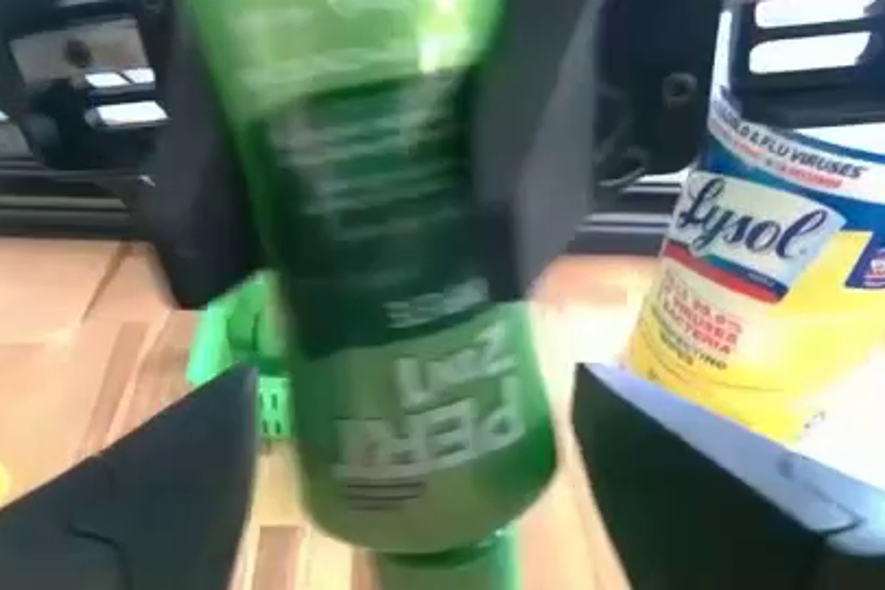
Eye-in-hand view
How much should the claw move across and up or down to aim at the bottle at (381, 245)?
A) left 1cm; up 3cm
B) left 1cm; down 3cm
A) left 1cm; up 3cm
